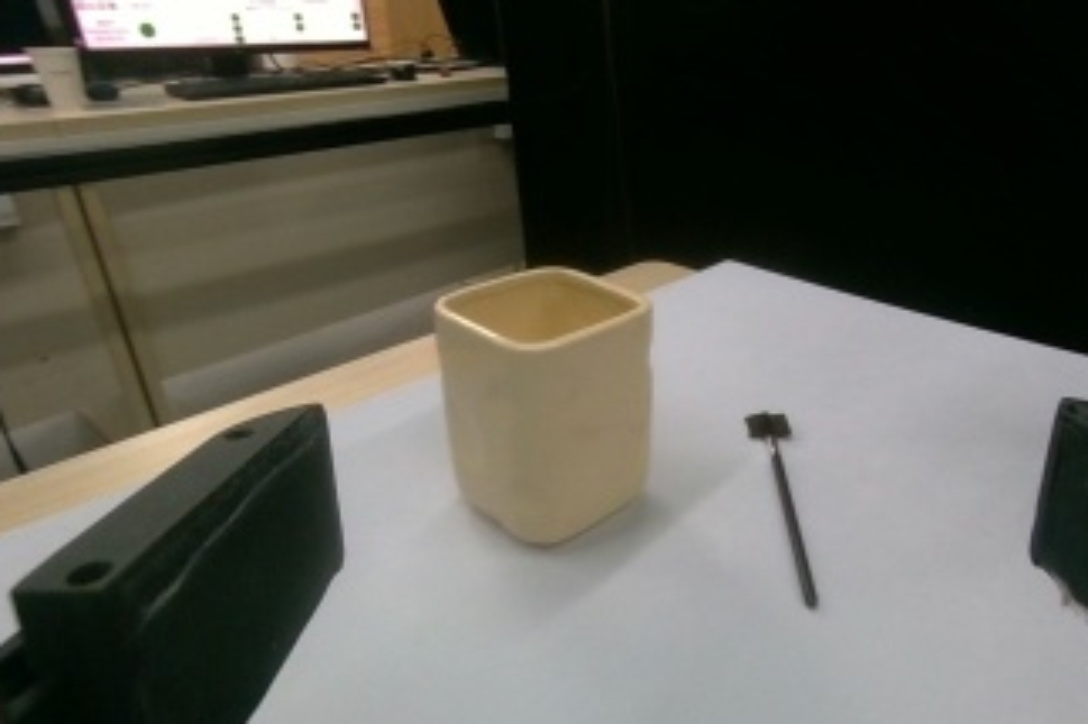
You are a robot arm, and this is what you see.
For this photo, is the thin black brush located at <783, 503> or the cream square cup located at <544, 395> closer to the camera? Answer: Looking at the thin black brush located at <783, 503> and the cream square cup located at <544, 395>, what sits nearer the lens is the cream square cup.
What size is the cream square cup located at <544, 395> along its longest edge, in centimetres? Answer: The longest measurement of the cream square cup located at <544, 395> is around 13.8 centimeters.
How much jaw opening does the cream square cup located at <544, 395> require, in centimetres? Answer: The span of the cream square cup located at <544, 395> from edge to edge is 9.5 centimeters.
